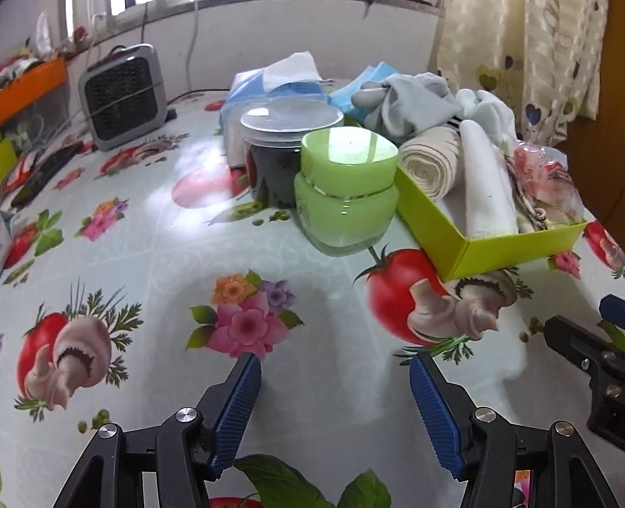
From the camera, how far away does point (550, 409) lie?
3.75 inches

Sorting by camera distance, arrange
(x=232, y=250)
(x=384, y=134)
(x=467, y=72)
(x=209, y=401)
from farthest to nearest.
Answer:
(x=467, y=72), (x=384, y=134), (x=232, y=250), (x=209, y=401)

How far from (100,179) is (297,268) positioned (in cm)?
26.6

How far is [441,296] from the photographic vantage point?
0.486 feet

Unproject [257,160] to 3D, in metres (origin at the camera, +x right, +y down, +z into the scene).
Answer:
(-0.036, -0.061, 0.178)

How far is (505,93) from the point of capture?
0.558 meters

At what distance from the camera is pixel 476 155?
0.550 feet

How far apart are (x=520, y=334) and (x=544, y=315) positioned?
0.098 ft

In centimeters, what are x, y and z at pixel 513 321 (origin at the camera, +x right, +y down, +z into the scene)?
(11.6, 3.7, 13.5)

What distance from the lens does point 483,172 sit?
16.1 cm

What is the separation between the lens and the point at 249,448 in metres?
0.096

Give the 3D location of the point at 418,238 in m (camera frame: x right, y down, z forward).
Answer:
(0.066, -0.010, 0.172)

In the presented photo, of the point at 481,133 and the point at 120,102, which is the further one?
the point at 120,102

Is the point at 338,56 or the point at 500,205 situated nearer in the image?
the point at 500,205

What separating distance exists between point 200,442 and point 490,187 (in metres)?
0.197

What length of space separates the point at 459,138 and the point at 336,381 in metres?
0.195

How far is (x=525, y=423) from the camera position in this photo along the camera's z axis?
0.093 m

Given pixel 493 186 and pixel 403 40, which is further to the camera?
pixel 403 40

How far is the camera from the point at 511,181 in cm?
17.5

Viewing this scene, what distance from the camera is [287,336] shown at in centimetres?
13.3

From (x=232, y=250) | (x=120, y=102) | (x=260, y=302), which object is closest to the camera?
(x=260, y=302)

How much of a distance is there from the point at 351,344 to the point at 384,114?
170mm

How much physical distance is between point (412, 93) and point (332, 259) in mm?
141
